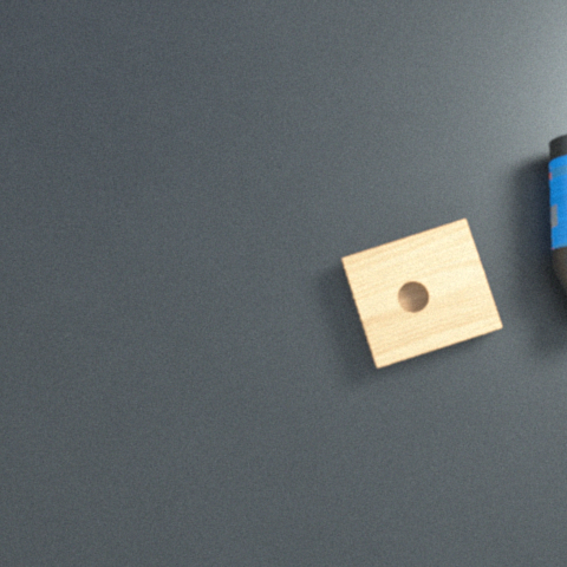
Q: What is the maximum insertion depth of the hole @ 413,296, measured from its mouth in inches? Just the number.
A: 0.6
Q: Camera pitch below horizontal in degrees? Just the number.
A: 82
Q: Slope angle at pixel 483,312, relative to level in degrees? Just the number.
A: 0
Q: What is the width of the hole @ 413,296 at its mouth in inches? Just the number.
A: 0.9
